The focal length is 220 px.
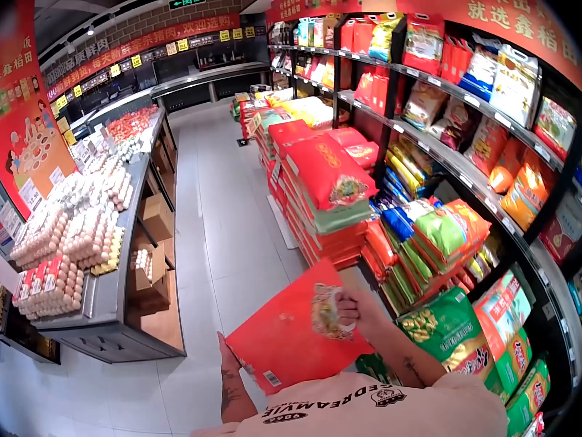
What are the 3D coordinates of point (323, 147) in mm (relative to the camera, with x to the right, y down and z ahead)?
(193, -417, 1261)

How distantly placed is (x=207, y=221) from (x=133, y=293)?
106.4 cm

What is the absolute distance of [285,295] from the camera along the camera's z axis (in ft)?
1.674

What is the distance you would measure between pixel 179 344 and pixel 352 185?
1514mm

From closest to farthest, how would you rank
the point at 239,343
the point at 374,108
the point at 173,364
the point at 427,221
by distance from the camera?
the point at 239,343, the point at 427,221, the point at 173,364, the point at 374,108

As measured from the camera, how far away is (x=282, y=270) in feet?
5.588

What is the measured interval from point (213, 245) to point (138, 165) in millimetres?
954

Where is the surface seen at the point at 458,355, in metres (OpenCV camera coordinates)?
(0.649, 0.508, 0.541)

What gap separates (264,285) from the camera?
1627 millimetres

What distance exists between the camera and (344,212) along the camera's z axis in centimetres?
123.5

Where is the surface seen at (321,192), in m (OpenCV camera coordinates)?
(0.159, -0.133, 1.138)

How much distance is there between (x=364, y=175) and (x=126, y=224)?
1385mm

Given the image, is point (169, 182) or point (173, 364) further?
point (169, 182)

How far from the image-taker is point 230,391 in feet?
1.405

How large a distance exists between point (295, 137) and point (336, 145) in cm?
42.7

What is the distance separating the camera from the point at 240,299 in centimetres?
155.9

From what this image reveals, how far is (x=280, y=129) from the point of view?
5.793 feet

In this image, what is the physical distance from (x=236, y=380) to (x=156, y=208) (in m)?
1.706

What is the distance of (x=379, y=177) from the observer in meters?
1.902

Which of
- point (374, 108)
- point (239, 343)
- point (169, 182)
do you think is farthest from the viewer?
point (169, 182)

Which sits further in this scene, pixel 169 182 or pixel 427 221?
pixel 169 182

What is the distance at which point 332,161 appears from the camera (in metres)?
1.198
